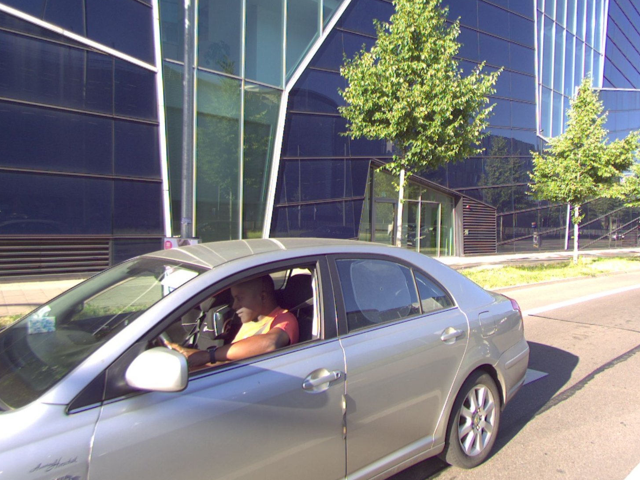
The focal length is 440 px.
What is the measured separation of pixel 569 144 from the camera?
54.6 ft

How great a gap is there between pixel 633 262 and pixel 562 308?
12.6m

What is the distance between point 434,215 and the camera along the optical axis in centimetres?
2060

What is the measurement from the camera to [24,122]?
9375mm

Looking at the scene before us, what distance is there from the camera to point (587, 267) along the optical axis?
14.6 m

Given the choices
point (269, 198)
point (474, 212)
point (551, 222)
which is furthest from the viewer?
point (551, 222)

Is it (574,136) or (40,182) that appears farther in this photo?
(574,136)

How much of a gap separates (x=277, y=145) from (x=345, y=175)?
8.94ft

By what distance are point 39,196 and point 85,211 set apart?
89 cm

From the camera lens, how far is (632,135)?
14.5 meters

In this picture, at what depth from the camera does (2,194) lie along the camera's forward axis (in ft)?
30.4

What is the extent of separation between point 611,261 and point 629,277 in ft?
15.5

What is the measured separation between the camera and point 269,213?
13.0 m

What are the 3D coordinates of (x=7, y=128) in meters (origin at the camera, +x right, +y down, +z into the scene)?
(-6.33, -2.19, 9.23)

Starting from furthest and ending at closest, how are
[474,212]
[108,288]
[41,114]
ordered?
[474,212], [41,114], [108,288]

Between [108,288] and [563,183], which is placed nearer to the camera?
[108,288]

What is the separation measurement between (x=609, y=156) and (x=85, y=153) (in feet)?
53.9

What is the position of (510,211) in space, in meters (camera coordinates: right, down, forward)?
(9.48, -1.34, 21.23)

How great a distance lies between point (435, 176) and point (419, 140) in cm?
895

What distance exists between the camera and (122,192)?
416 inches

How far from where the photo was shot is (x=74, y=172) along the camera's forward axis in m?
9.96

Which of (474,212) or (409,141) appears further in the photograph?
(474,212)

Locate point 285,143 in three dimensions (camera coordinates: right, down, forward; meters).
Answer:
(-1.01, -2.80, 13.19)
